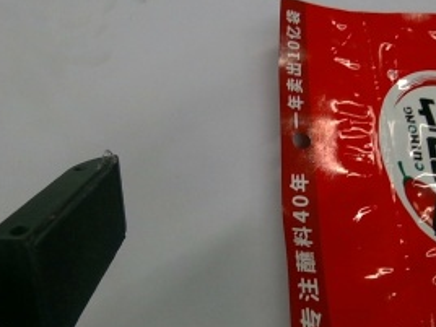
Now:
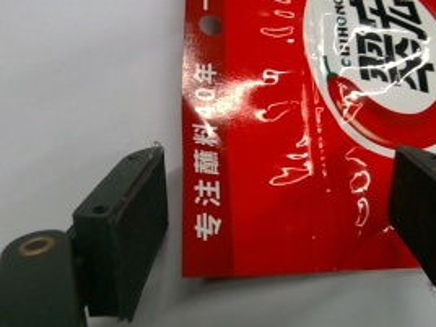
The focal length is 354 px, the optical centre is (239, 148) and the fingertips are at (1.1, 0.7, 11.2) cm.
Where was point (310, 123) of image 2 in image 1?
[391, 224]
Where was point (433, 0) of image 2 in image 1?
out of view
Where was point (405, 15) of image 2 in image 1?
out of view
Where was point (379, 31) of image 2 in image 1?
out of view
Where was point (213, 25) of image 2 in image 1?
[303, 139]
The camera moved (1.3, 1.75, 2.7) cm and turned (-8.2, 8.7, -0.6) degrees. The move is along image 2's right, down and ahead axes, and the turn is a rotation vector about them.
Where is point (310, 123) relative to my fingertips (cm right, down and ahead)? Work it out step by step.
Same point in image 1: (391, 224)
Lens distortion: small
With the camera's turn undone = (391, 224) rotated by (8.2, -8.7, 0.6) degrees = (328, 171)
Disparity in y = 171 - 123 = 48 px
Pixels from centre = 171 - 148 = 23 px
Depth = (focal length · move down - pixels from centre · move ahead) / disparity = (354 · 1.75 - 23 · 2.7) / 48 = (619.5 - 62.1) / 48 = 557.4 / 48 = 11.6 cm
Right of the camera = (x - centre x) · depth / focal length = (310 - 239) · 11.6 / 354 = 2.3 cm
Down from the camera = (y - centre y) · depth / focal length = (123 - 148) · 11.6 / 354 = -0.8 cm
From the fingertips = (right, down, depth) - fingertips = (2.3, -0.8, 11.6) - (1.1, 0.7, 11.2) = (1.2, -1.5, 0.4) cm
Between the fingers? maybe
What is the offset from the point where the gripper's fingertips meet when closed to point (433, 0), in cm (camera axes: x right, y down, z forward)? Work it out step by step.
Same point in image 1: out of view, so can't triangulate
Depth ≈ 14.0 cm
Right of the camera = (x - centre x) · depth / focal length = (433 - 239) · 14.0 / 354 = 7.7 cm
Down from the camera = (y - centre y) · depth / focal length = (0 - 148) · 14.0 / 354 = -5.9 cm
From the fingertips = (right, down, depth) - fingertips = (7.7, -5.9, 14.0) - (1.1, 0.7, 11.2) = (6.6, -6.6, 2.8) cm
Between the fingers? no
